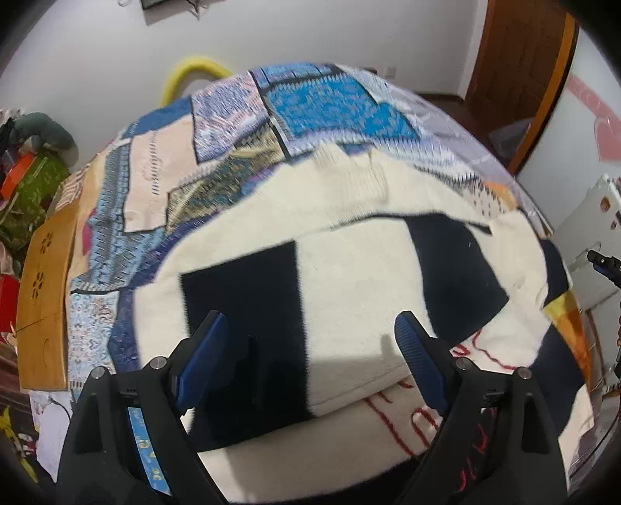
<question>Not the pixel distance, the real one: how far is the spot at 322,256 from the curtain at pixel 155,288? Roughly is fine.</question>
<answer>Not in the image.</answer>
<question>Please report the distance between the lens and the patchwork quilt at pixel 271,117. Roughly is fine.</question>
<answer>38 centimetres.</answer>
